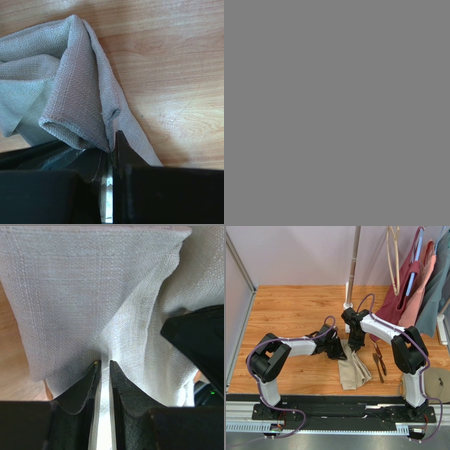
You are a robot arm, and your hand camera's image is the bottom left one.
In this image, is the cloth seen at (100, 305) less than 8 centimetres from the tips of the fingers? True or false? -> true
